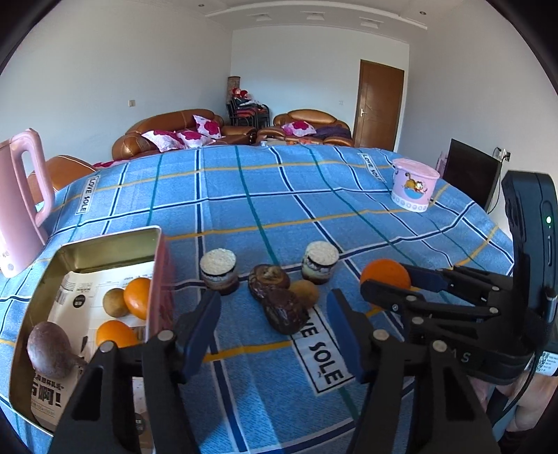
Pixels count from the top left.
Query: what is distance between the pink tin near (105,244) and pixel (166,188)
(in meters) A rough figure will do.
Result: 0.17
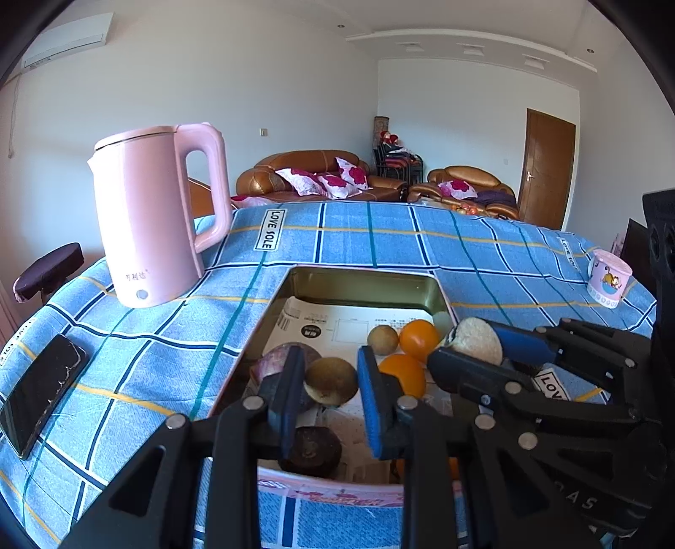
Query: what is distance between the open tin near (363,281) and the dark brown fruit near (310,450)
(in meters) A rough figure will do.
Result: 0.18
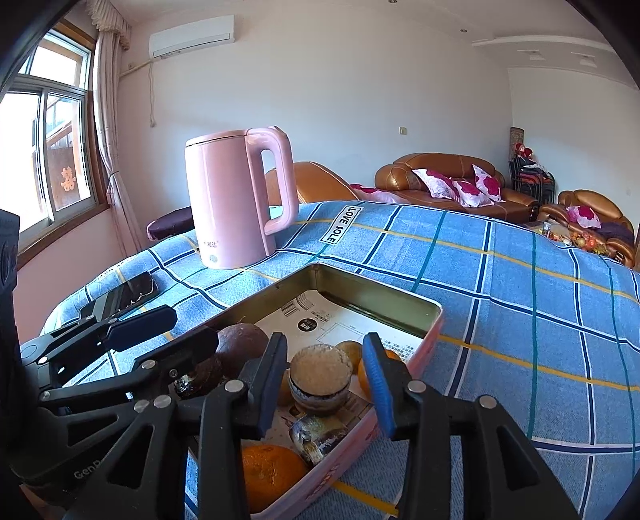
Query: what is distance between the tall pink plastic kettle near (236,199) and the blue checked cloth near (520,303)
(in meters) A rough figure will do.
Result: 0.41
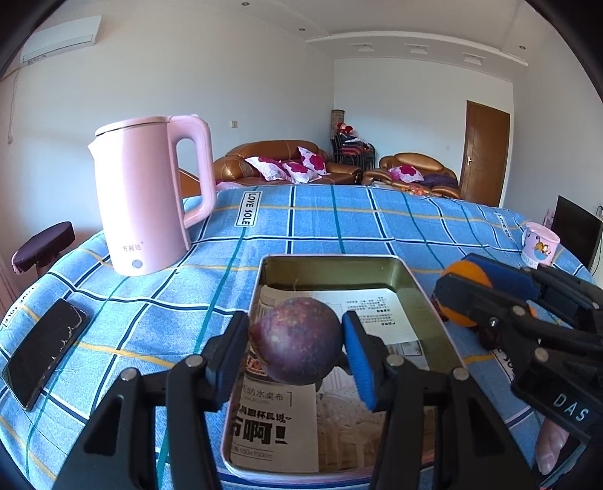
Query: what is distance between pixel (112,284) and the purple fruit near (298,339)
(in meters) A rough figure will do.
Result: 0.30
